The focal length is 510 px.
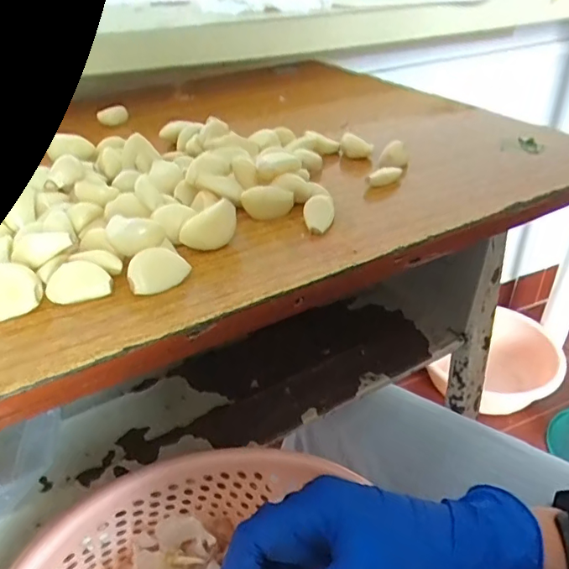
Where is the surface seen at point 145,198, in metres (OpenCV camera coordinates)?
(-0.070, -0.044, 0.259)

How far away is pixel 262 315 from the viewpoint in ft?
0.717

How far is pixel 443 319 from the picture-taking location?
431 mm

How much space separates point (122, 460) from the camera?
33.0cm

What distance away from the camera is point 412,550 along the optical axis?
0.260 meters

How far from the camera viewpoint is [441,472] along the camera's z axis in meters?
0.381

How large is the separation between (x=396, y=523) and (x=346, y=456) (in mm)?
141

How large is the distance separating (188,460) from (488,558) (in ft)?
0.576

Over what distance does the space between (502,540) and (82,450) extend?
0.257 m

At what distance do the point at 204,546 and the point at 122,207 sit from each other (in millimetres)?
223

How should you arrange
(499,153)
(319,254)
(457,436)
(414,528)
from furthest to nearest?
1. (457,436)
2. (499,153)
3. (414,528)
4. (319,254)

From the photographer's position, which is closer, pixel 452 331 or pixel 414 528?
pixel 414 528

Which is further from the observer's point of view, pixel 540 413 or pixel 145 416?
pixel 540 413

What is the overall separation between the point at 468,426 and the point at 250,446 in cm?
18.2

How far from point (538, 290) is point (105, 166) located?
51.28 inches

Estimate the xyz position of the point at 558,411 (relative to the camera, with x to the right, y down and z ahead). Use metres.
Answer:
(0.568, 0.264, 1.059)

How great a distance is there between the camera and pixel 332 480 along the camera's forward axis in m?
0.293

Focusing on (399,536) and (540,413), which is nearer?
(399,536)

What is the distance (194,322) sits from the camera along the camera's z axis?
0.202 metres

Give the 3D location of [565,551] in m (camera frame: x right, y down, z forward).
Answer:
(0.147, 0.140, 0.267)

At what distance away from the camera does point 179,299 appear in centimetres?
21.7

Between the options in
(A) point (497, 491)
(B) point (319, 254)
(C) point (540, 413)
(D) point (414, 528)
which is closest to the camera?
(B) point (319, 254)

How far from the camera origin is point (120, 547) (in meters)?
0.323
